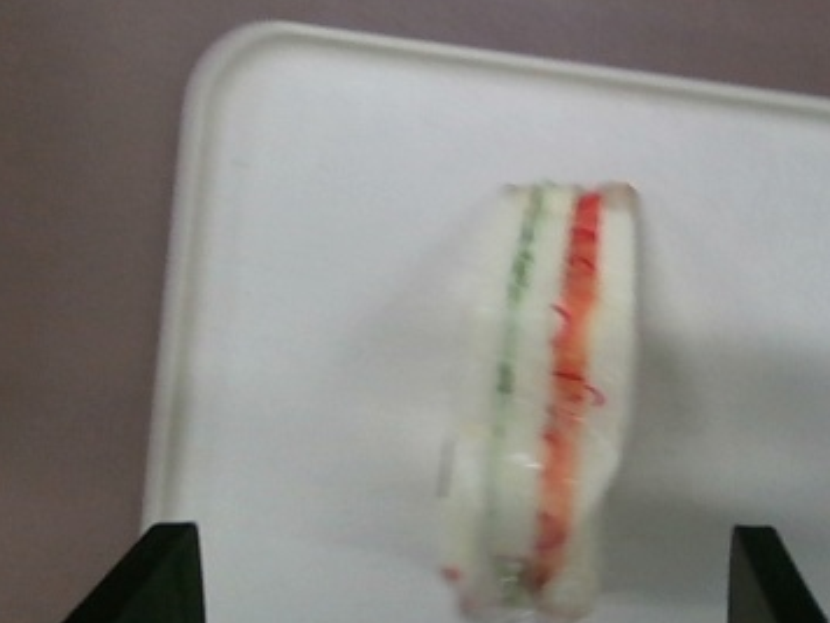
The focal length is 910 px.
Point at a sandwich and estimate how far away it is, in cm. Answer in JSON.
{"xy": [546, 402], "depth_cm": 26.3}
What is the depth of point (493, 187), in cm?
32.7
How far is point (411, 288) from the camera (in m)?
0.33
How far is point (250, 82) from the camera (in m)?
0.33
